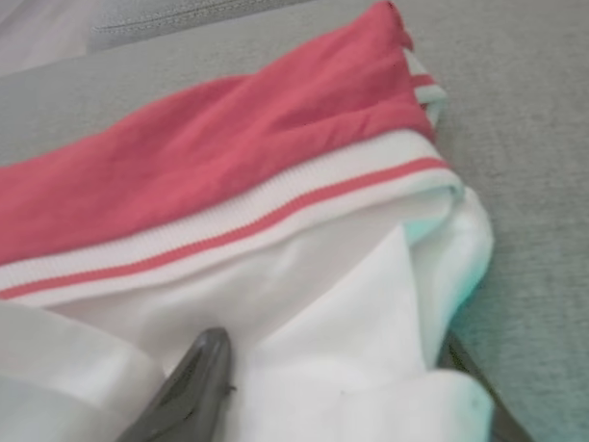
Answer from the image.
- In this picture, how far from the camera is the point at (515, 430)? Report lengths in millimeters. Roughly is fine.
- around 69 millimetres
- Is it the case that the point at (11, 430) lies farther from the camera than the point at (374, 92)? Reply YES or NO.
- NO
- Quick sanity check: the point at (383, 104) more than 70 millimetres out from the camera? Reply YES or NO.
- YES
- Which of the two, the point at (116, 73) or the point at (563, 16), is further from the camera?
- the point at (116, 73)
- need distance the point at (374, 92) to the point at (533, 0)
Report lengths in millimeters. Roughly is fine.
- around 115 millimetres
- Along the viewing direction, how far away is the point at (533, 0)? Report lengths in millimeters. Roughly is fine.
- around 195 millimetres
